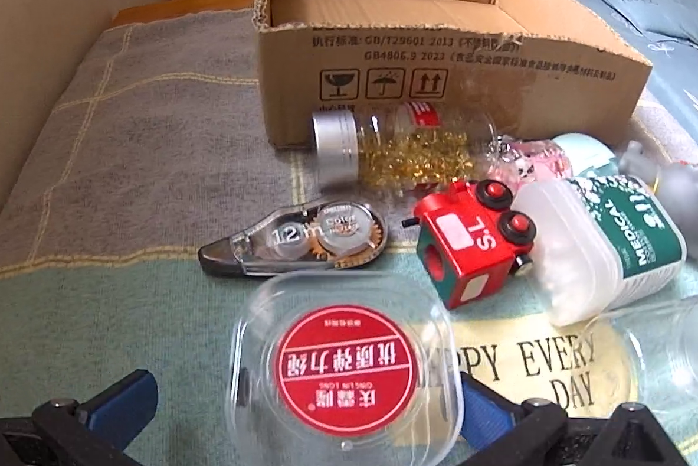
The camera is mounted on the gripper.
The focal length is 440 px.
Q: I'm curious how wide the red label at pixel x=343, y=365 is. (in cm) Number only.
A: 4.4
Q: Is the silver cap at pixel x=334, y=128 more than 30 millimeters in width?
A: No
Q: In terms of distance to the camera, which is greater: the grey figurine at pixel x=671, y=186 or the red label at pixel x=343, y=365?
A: grey figurine
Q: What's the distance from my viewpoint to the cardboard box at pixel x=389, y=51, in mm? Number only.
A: 194
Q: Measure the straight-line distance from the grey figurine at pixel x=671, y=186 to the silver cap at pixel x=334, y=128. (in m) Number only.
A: 0.197
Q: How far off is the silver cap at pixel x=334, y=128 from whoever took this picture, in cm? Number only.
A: 19.8
